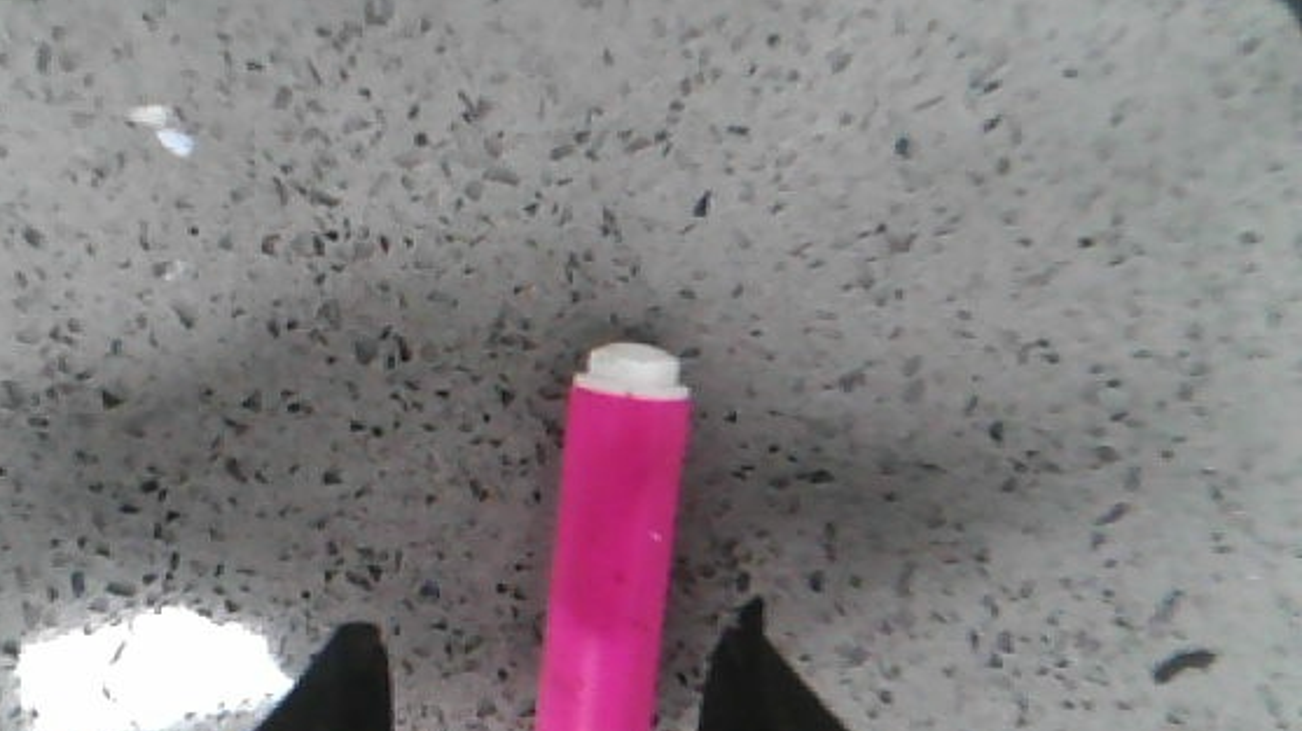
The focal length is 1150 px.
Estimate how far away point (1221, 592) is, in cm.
17.3
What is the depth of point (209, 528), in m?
0.156
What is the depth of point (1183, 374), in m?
0.169
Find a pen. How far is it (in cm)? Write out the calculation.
Pixel: (608, 662)
Endpoints: (544, 663), (658, 675)
Apparent size = sqrt((658 - 544)**2 + (675 - 663)**2) = 115 px
True size ~ 1.5 cm
Depth = focal length * true size / apparent size = 1150 * 1.5 / 115 = 15.0 cm
